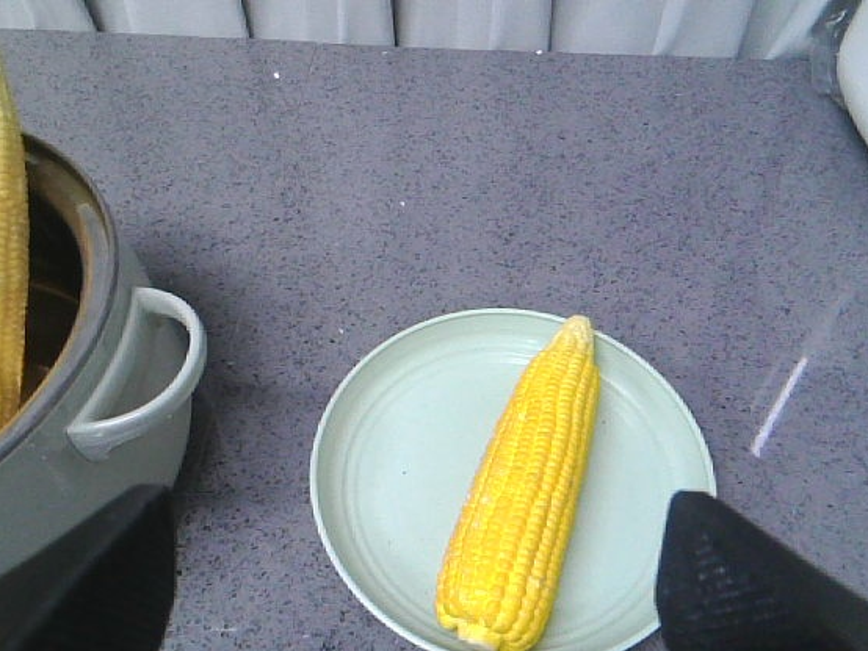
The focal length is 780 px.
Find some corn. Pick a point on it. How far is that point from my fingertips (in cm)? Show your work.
Where the fingertips would meet: at (432, 543), depth ≈ 12.0 cm
Corn: at (503, 562), depth ≈ 33.0 cm
Forward = object depth - fingertip depth = 33.0 - 12.0 = 21.0 cm
Right of the fingertips ≈ 3.0 cm
Down from the fingertips ≈ 6.1 cm
Straight-line distance = √(forward² + right² + down²) = √(21.0² + 3.0² + 6.1²) = 22.1 cm
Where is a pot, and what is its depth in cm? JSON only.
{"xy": [25, 512], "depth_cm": 28.4}
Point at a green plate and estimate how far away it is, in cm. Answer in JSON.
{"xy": [405, 429], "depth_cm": 41.4}
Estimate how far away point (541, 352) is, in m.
0.409
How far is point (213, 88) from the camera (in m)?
0.617
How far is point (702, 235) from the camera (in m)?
0.517
